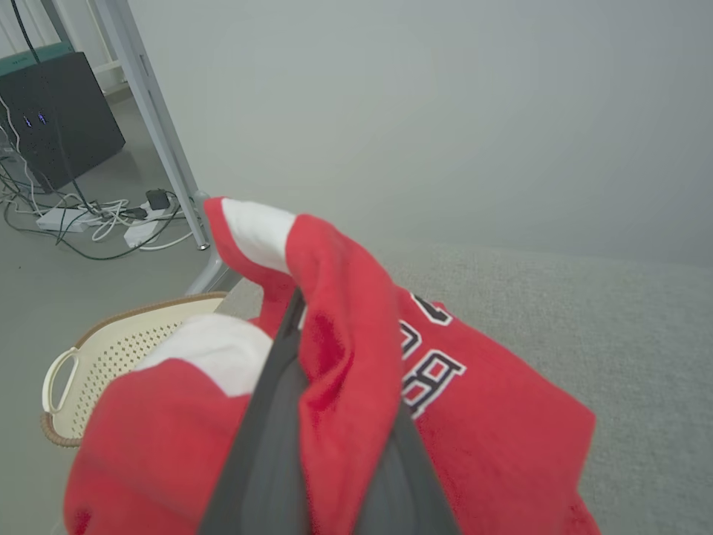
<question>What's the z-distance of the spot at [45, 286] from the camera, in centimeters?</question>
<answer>About 97.2 cm.</answer>
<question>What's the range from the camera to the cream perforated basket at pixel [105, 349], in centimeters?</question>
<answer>About 62.5 cm.</answer>
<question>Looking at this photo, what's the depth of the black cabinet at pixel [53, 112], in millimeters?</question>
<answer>About 1355 mm.</answer>
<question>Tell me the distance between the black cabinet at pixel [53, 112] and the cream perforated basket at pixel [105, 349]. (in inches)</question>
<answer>About 52.1 in.</answer>
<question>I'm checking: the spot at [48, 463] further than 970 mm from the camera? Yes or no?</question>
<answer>No.</answer>
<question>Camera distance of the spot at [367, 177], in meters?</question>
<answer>About 0.612 m.</answer>
